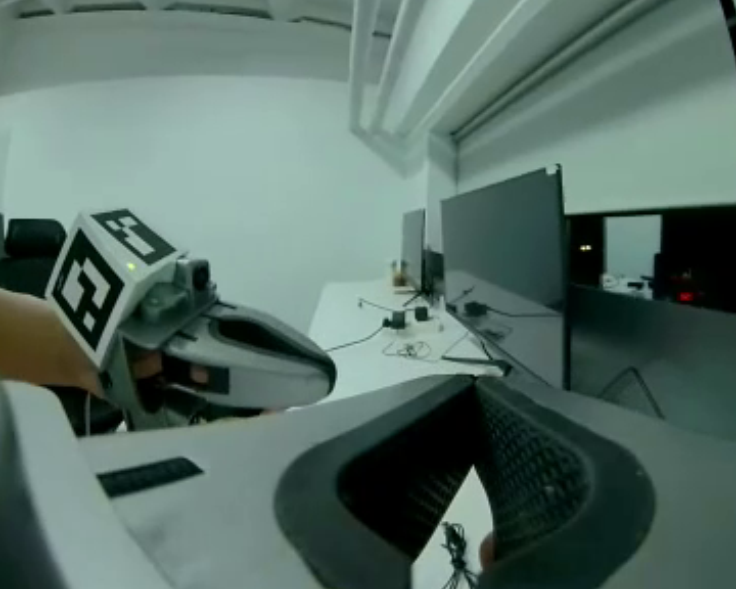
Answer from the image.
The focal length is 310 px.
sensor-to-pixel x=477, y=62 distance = 105.9 centimetres
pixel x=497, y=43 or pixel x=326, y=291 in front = Pixel x=497, y=43
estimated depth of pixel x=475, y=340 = 100.7 centimetres
